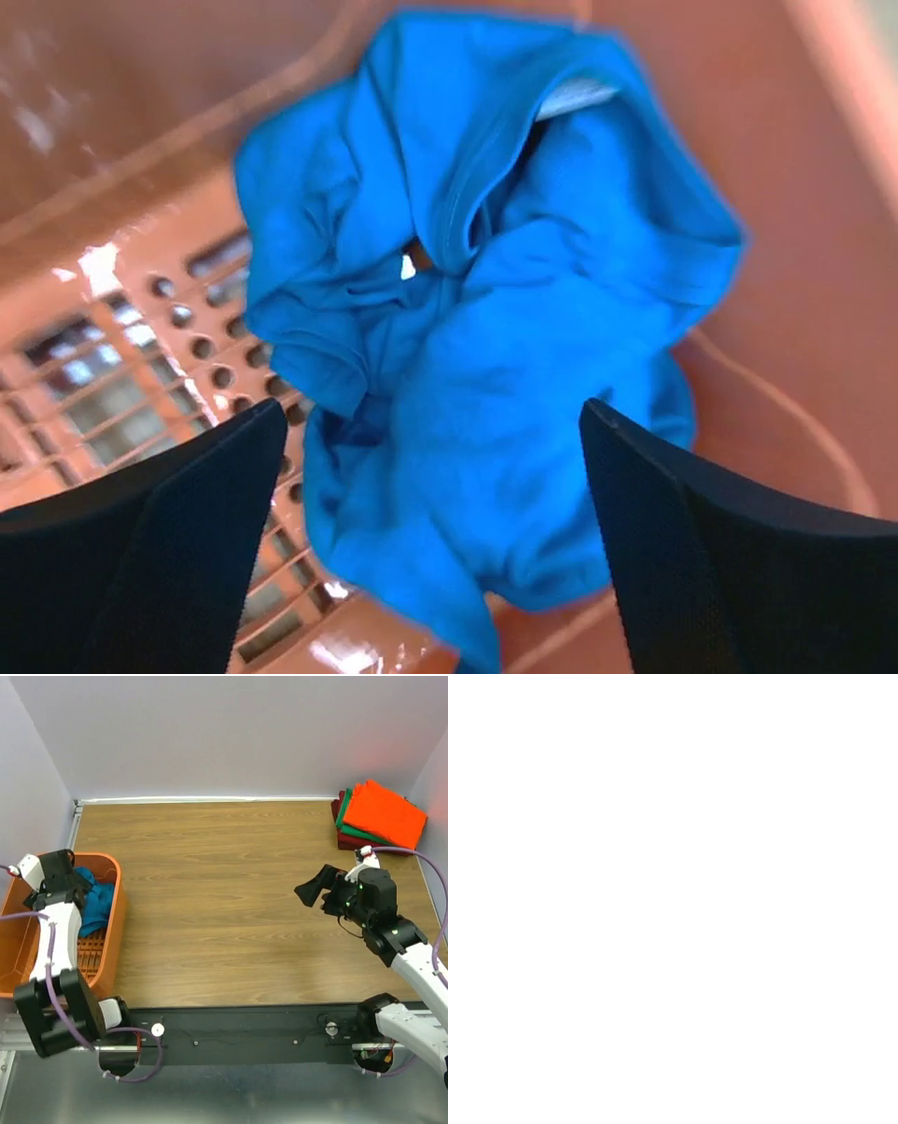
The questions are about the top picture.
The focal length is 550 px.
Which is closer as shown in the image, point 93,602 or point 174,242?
point 93,602

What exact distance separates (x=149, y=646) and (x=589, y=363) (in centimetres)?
14.7

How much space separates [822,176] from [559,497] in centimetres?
12.2

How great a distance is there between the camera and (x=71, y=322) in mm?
226

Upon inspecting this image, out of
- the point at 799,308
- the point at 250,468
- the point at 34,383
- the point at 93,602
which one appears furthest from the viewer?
the point at 34,383

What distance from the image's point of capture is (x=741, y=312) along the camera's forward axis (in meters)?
0.194

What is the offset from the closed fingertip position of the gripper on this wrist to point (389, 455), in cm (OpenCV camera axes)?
(-1.6, 2.2, 4.9)

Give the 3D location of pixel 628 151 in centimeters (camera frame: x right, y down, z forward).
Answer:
(5.8, -6.3, 18.1)

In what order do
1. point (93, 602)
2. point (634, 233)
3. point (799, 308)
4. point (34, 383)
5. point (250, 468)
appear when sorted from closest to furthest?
point (93, 602), point (250, 468), point (799, 308), point (634, 233), point (34, 383)

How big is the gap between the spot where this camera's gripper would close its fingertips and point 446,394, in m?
0.036

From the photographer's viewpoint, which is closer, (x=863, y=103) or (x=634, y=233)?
(x=863, y=103)

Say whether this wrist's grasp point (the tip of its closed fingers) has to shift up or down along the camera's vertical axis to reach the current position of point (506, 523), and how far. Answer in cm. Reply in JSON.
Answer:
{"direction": "down", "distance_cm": 4.1}

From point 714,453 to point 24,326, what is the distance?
29.6 centimetres

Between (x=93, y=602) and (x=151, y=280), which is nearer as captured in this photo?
(x=93, y=602)

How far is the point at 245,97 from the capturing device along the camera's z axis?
0.653 feet

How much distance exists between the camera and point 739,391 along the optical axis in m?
0.213

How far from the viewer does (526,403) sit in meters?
0.184

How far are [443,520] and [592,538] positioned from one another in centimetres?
5.4

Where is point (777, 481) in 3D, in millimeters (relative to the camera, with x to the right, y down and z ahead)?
(125, 53, 209)

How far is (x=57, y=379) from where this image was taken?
0.227m

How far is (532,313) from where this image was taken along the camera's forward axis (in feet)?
0.611

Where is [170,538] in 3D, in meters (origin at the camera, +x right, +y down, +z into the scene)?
(-0.047, 0.032, 0.090)

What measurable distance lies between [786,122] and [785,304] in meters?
0.058

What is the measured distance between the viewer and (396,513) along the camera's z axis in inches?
7.30

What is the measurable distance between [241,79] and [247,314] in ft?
0.280

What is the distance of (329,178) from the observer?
204 millimetres

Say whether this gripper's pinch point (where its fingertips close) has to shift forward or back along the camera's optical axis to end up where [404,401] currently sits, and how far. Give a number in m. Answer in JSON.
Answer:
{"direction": "forward", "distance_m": 0.042}
